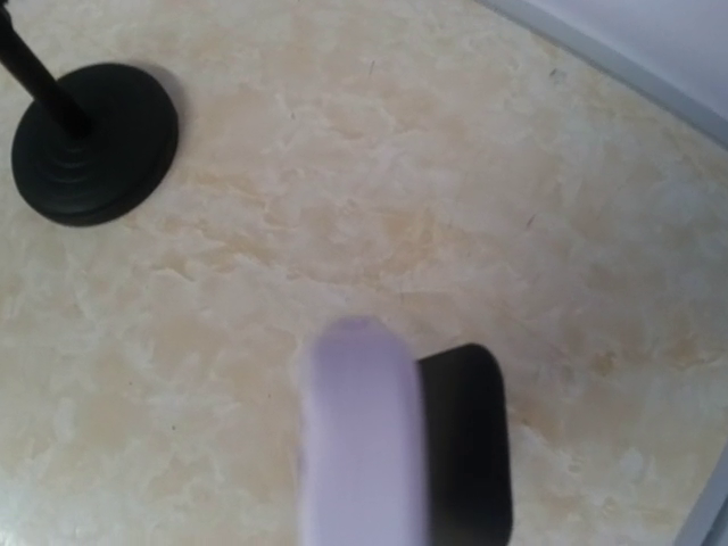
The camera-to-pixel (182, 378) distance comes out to 12 in.
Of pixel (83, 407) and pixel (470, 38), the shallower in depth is pixel (83, 407).
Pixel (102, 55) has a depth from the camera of 15 in.
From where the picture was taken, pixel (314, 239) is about 13 in away.
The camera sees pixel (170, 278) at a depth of 13 in.
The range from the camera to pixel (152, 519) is 11 in.
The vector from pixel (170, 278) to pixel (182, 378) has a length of 2 in.
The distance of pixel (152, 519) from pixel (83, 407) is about 3 in.
